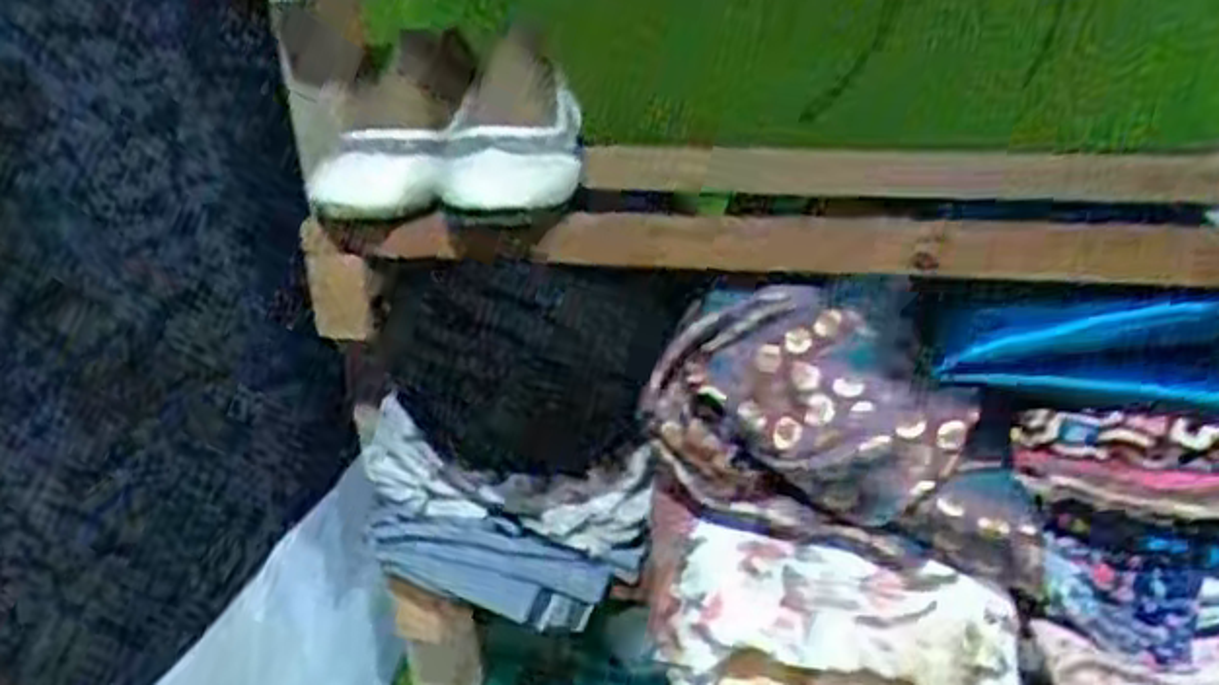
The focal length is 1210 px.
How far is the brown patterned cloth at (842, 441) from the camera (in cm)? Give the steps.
Edge pixels: (641, 409), (1036, 510)
Physical size ≈ 23.2 cm
Size in pixels = √((1036 - 641)² + (510 - 409)²) = 408 px
Distance from the camera = focal length · physical size / size in pixels = 1210 · 23.2 / 408 = 68.8 cm
